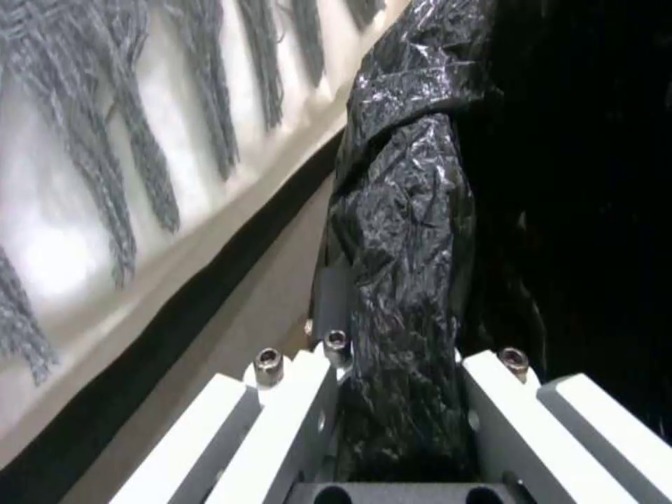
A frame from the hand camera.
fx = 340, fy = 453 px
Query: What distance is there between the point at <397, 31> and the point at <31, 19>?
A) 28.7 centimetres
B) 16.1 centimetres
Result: B
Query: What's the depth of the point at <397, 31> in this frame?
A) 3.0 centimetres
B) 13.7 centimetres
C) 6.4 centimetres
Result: B
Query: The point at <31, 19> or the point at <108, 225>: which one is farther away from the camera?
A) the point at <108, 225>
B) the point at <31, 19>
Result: A
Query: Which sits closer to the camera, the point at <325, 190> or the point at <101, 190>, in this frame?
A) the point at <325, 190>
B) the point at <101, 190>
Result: B
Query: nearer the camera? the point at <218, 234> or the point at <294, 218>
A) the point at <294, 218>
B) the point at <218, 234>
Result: B
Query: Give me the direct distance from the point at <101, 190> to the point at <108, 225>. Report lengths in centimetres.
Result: 1.5 centimetres.
